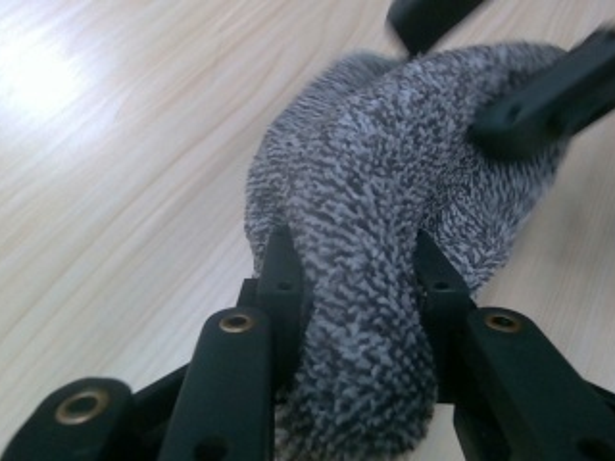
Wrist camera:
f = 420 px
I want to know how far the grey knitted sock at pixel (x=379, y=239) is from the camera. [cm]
8.5
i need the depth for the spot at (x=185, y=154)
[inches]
9.4
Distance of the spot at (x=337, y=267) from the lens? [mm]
82
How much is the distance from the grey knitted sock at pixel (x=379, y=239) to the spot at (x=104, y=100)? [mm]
234
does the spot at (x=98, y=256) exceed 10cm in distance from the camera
yep
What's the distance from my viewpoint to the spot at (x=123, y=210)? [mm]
220
